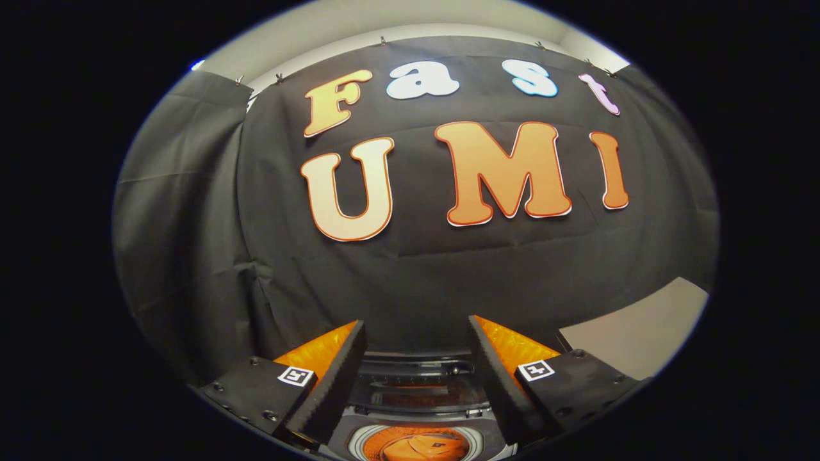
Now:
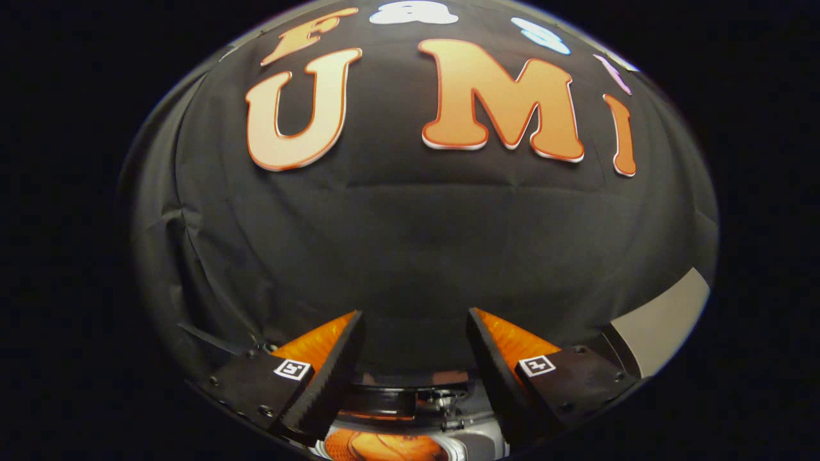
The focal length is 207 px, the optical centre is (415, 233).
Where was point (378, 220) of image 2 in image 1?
[423, 278]
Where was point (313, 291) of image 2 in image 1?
[370, 330]
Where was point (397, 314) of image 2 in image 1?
[438, 345]
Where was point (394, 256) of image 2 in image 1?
[435, 302]
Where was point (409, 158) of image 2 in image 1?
[440, 234]
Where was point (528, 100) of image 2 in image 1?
[521, 172]
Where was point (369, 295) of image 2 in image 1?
[416, 331]
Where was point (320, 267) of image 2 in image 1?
[378, 312]
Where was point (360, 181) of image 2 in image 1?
[408, 252]
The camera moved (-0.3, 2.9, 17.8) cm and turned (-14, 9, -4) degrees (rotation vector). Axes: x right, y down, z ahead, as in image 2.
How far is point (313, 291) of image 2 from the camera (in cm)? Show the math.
Match in image 1: (370, 330)
Lens distortion: too large to triangulate
Depth ~ 50.0 cm
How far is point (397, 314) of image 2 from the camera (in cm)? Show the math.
Match in image 1: (438, 345)
Lens distortion: too large to triangulate
Depth ~ 51.2 cm
